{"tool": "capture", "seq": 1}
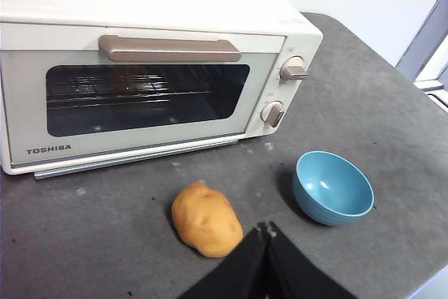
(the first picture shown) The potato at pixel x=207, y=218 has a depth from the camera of 39.6 centimetres.
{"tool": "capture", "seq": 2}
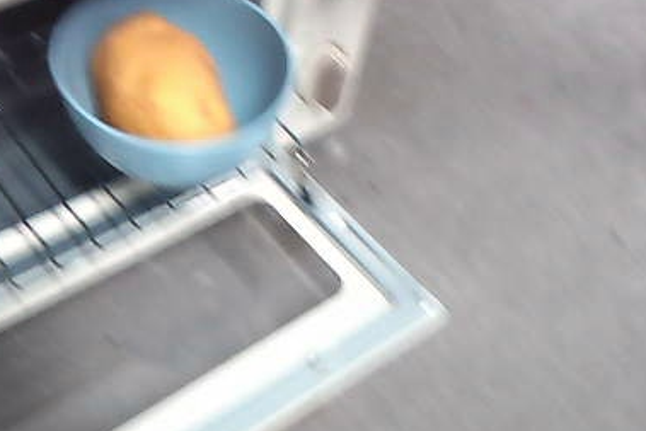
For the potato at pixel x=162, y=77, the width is 6.6 centimetres.
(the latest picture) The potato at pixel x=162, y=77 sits 39.0 centimetres from the camera.
